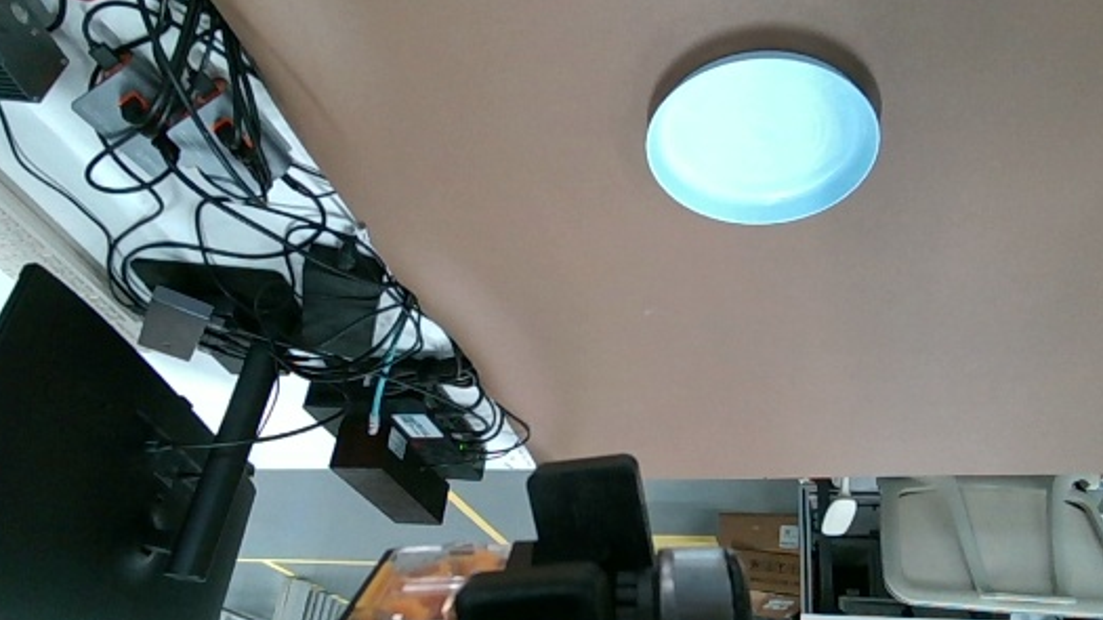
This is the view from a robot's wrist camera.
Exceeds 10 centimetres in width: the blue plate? Yes.
